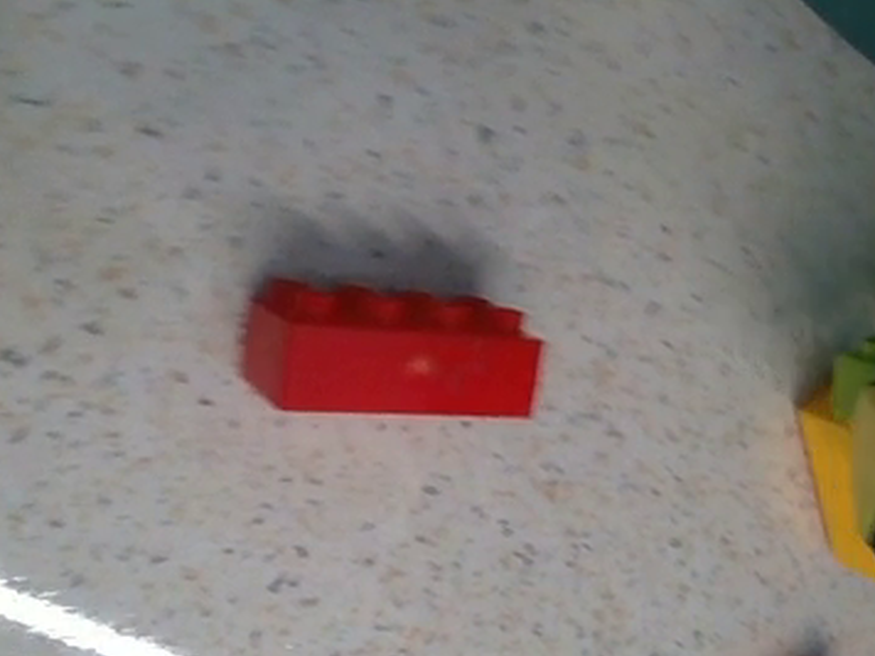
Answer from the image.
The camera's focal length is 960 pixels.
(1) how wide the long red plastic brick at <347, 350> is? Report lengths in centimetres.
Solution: Something like 2.6 centimetres.
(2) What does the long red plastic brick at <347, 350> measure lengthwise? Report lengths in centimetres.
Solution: I make the long red plastic brick at <347, 350> about 6.6 centimetres.
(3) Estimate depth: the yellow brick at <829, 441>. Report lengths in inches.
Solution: Roughly 11.8 inches from the viewpoint.
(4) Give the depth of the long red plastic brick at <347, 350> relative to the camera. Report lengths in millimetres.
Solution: It's 202 millimetres away.
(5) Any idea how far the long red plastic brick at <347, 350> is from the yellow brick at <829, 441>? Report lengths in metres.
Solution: That's roughly 0.176 metres.
